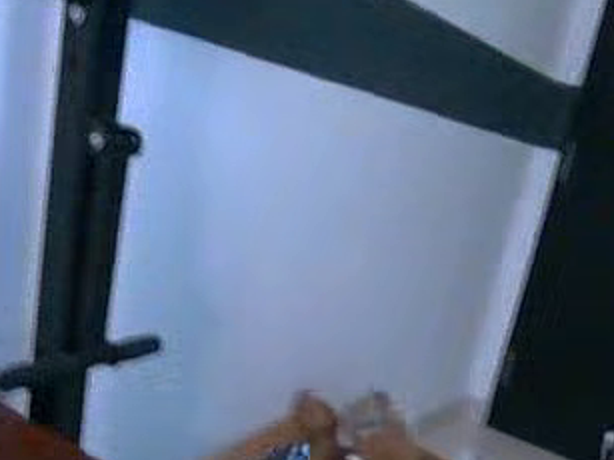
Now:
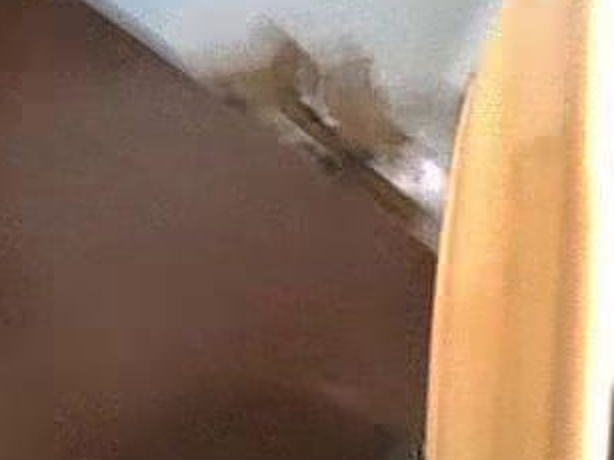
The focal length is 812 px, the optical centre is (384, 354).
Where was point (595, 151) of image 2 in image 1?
moved
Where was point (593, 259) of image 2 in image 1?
moved
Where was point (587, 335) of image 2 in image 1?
moved
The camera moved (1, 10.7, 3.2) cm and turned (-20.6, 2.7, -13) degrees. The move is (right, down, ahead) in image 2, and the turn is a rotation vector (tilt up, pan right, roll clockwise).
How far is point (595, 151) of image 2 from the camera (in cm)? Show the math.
Same point in image 1: it moved, so can't triangulate
Depth ≈ 6.0 cm
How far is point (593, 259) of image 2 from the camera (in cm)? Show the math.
Same point in image 1: it moved, so can't triangulate
Depth ≈ 5.9 cm
